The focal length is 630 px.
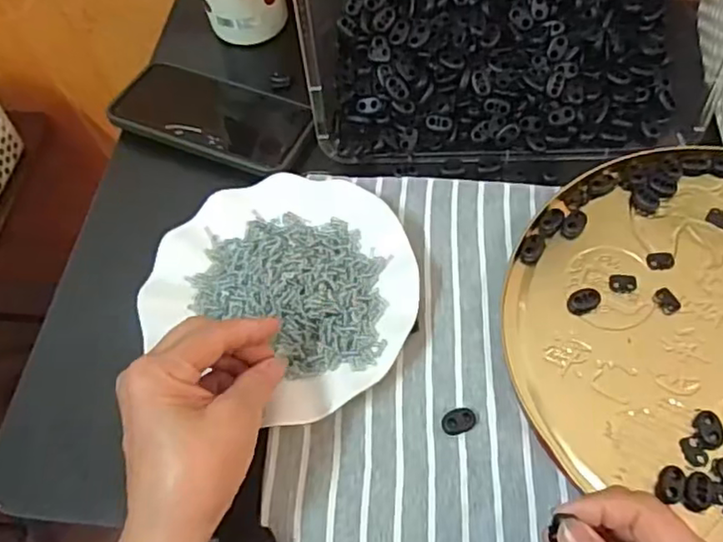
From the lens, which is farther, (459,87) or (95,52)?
(95,52)

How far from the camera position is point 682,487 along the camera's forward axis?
1.183ft

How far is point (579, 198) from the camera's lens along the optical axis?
469 mm

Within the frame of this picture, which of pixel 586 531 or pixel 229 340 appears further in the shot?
pixel 229 340

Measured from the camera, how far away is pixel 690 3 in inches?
21.38

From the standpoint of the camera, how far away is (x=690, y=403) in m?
0.389

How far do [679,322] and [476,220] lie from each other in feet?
0.518

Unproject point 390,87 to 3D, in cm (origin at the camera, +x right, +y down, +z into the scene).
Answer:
(2.3, -14.0, 48.5)

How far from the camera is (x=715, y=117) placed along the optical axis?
495mm

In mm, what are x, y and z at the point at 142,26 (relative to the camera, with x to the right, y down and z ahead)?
(-234, -262, 695)

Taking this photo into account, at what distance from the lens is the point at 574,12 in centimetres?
48.8

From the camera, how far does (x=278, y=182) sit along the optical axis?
0.482 m

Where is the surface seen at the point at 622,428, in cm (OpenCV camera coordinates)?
(16.3, 9.8, 38.6)

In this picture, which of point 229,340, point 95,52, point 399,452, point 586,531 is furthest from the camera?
point 95,52

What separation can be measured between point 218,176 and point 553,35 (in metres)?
0.303

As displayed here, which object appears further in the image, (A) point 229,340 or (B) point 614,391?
(B) point 614,391

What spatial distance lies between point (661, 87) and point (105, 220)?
0.451 m

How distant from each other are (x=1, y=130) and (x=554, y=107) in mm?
646

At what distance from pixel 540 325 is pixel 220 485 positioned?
229mm

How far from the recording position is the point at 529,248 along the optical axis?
0.450 metres

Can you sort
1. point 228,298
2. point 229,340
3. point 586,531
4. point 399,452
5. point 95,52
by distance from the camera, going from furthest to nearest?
point 95,52 > point 228,298 > point 399,452 > point 229,340 > point 586,531

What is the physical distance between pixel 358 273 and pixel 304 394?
9.4cm

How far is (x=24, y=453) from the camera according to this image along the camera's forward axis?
42.2 cm
